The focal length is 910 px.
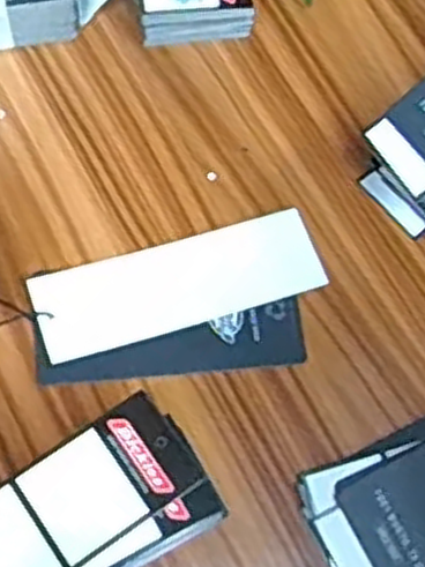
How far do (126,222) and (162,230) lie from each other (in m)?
0.016

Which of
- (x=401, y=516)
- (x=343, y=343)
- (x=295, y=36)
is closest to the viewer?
(x=401, y=516)

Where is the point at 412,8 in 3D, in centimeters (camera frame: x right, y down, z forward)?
(9.8, -13.4, 44.9)

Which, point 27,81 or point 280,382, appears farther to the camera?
point 27,81

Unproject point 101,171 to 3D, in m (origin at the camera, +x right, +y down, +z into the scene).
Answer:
(-0.049, -0.050, 0.399)

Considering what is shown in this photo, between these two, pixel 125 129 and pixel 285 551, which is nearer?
pixel 285 551

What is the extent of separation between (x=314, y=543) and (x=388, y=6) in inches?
10.18

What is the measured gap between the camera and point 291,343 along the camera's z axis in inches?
14.69

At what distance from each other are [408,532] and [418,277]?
0.110 metres

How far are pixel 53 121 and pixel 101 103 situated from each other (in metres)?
0.023

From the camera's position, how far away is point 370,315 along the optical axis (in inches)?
15.06

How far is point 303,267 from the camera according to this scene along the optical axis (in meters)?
0.386

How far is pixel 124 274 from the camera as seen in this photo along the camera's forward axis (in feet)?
1.230

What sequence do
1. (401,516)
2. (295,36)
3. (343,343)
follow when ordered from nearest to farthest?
(401,516), (343,343), (295,36)

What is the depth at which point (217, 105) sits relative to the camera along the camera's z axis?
0.415m

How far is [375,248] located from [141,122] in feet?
0.389

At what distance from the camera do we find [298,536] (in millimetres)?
345

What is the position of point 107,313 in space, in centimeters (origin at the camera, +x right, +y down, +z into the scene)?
(-4.3, 1.2, 36.7)

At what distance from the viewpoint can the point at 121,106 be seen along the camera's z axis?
412 millimetres

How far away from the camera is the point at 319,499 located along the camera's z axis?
349 millimetres

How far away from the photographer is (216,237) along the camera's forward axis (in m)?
0.388

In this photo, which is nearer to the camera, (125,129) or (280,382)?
(280,382)

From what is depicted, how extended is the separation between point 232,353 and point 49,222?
3.80 inches
